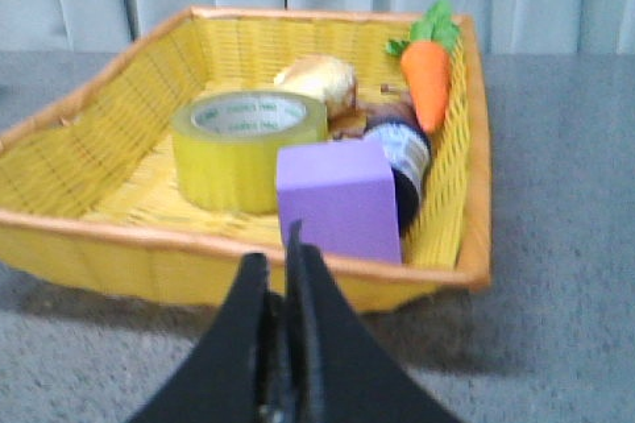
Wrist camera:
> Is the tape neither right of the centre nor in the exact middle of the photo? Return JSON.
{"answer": "yes"}
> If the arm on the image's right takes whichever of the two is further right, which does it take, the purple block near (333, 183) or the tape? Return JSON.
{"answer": "the purple block"}
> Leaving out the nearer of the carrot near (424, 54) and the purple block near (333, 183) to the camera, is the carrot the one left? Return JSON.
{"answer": "yes"}
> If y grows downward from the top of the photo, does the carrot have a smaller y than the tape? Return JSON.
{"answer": "yes"}
